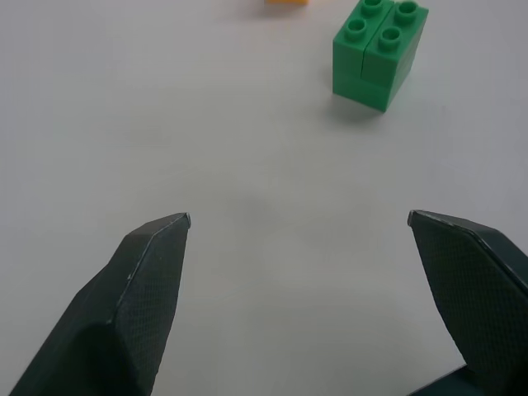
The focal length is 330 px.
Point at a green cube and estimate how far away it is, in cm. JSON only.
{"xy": [379, 50], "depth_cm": 14.0}
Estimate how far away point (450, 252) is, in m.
0.079
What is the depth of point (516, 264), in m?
0.063
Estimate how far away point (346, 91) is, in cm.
16.6
